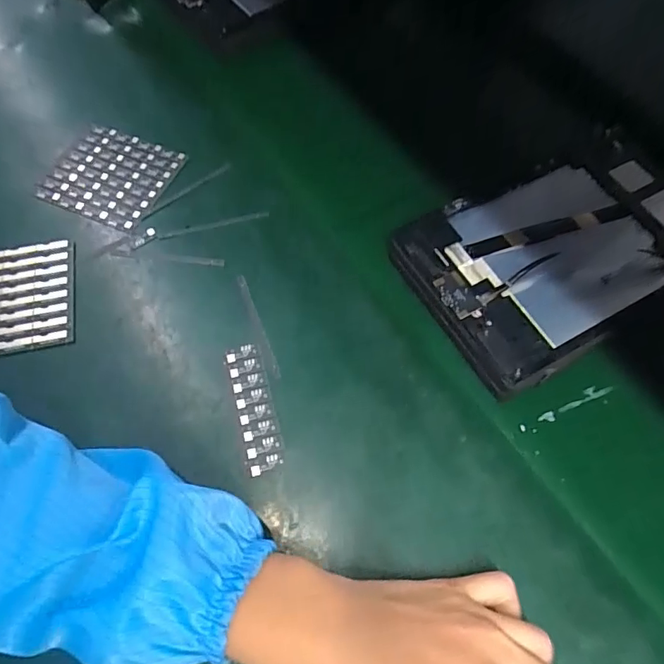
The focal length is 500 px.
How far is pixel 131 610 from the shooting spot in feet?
0.74

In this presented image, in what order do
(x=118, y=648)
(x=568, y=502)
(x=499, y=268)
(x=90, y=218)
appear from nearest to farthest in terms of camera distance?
(x=118, y=648) → (x=568, y=502) → (x=499, y=268) → (x=90, y=218)

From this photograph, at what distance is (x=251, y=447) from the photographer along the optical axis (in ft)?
1.12

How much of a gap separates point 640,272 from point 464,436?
0.19 m

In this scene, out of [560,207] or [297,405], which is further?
[560,207]

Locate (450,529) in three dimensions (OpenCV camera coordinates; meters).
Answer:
(0.075, 0.126, 0.320)

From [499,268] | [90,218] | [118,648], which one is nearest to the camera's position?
[118,648]

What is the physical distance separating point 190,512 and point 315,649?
0.09 metres

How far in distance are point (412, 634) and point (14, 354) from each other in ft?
1.09

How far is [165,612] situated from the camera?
0.23m

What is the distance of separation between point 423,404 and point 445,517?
0.08 m

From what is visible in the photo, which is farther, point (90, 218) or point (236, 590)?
point (90, 218)

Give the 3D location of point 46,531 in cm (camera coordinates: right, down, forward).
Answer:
(-14.1, 9.8, 24.6)

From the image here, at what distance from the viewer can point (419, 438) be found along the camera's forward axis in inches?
13.69

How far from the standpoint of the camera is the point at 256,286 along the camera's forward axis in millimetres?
402

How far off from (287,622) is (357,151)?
749 mm

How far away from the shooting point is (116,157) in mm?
459

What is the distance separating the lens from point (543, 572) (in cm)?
31.1

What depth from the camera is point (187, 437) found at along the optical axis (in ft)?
1.14

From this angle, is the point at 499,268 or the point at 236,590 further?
the point at 499,268

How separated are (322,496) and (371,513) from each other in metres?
0.03

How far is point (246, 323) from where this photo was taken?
0.38m

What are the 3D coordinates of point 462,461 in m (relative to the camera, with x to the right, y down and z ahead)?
(0.089, 0.088, 0.342)
